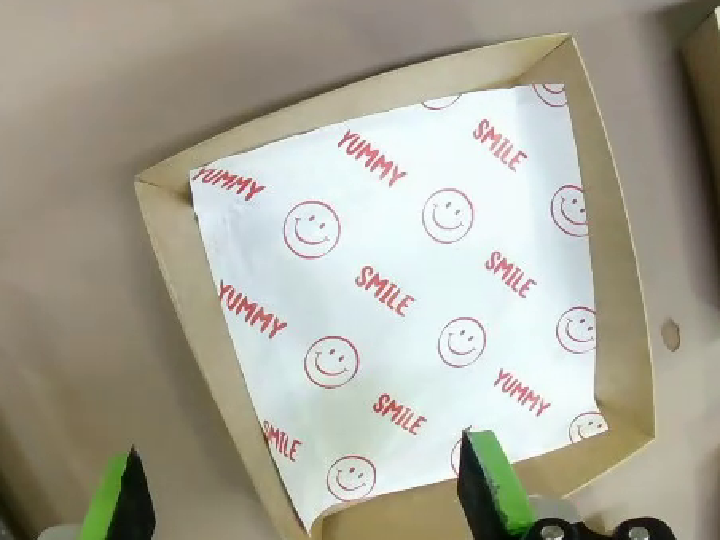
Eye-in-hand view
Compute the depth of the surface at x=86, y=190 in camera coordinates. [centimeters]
16.4 centimeters or so.
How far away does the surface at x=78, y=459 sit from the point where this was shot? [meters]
Approximately 0.177 meters.
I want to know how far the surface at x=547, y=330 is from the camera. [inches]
Around 8.1 inches.
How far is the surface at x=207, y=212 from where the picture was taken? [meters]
About 0.173 meters.
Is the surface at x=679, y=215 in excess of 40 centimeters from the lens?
No.
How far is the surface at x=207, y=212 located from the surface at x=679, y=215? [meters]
approx 0.184 meters
